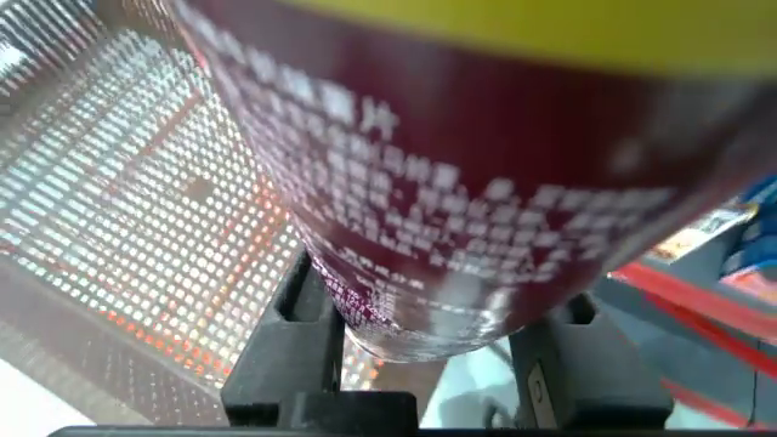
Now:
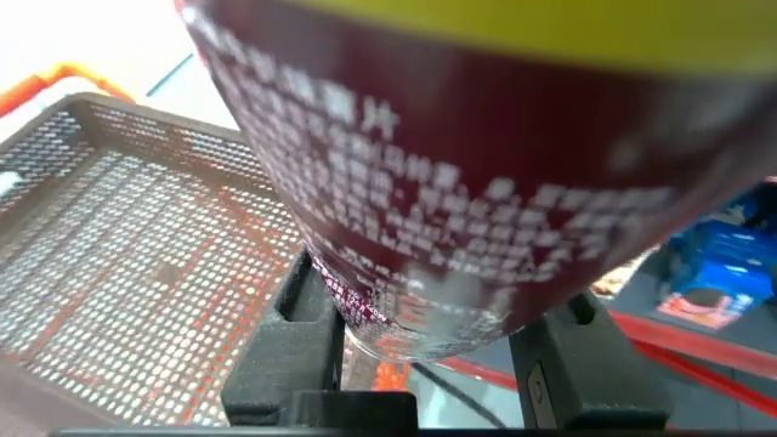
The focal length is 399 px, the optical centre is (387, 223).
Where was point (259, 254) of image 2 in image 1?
hidden
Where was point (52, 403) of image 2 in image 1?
[71, 322]
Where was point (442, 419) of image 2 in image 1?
hidden
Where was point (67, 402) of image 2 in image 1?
[87, 322]
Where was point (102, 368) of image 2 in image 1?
[124, 289]
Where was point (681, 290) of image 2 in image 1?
[760, 267]
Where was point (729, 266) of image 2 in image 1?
out of view
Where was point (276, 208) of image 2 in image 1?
hidden
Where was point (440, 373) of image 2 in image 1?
hidden
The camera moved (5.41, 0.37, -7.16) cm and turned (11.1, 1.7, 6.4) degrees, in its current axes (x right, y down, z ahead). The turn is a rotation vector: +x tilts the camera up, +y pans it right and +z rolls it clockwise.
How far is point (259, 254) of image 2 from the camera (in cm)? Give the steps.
Same point in image 1: hidden, so can't triangulate
Depth ≈ 45.1 cm
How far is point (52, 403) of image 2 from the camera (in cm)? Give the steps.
Same point in image 1: (71, 322)
Lens distortion: small
Without the rotation = (71, 322) rotated by (-11.1, -1.7, -6.4) degrees = (43, 454)
Parallax in y = 454 − 403 = 51 px
Pixels from centre = 454 − 223 = 231 px
Depth = (focal length × move down − pixels from centre × move ahead) ÷ parallax = (399 × 0.37 − 231 × (-7.16)) ÷ 51 = (147.63 − (-1653.96)) ÷ 51 = 1801.59 ÷ 51 = 35.3 cm
